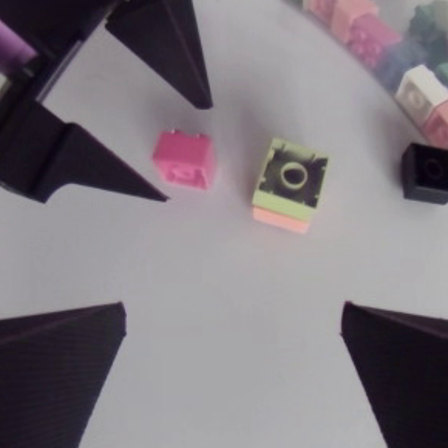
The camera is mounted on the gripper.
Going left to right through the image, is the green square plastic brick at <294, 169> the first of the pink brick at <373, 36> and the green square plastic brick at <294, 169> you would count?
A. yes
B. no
A.
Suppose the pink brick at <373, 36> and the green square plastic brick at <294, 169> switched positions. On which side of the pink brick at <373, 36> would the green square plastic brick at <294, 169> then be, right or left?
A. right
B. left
A.
